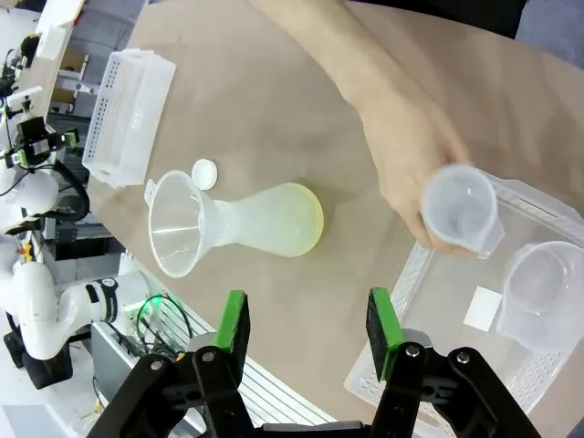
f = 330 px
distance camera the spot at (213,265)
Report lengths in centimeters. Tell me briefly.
The camera sees the spot at (213,265) at a depth of 56.5 centimeters.
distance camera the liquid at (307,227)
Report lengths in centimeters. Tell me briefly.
The camera sees the liquid at (307,227) at a depth of 42.1 centimeters.
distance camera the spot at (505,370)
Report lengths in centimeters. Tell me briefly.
The camera sees the spot at (505,370) at a depth of 32.8 centimeters.
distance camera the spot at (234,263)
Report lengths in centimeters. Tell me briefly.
The camera sees the spot at (234,263) at a depth of 53.9 centimeters.
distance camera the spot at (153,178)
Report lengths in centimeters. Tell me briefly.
The camera sees the spot at (153,178) at a depth of 64.8 centimeters.
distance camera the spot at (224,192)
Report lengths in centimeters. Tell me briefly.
The camera sees the spot at (224,192) at a depth of 54.7 centimeters.
